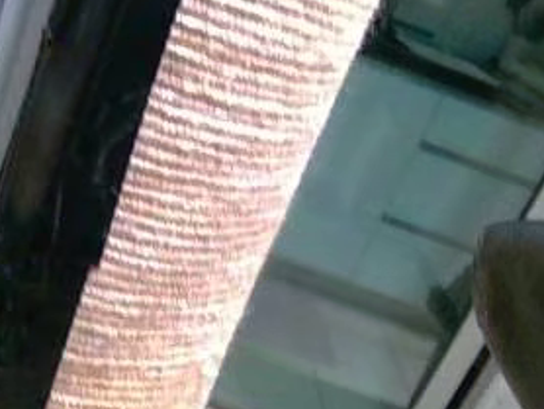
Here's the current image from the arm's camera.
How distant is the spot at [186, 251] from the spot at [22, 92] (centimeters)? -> 2.8 centimeters
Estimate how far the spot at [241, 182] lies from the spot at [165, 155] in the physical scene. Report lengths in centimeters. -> 1.8 centimeters
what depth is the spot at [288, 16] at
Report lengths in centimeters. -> 9.8 centimeters
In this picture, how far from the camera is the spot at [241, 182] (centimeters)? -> 9.9 centimeters
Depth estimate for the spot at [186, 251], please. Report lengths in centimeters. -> 10.0 centimeters
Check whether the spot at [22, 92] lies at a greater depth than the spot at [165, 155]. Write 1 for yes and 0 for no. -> 0
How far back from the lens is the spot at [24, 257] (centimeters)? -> 9.7 centimeters
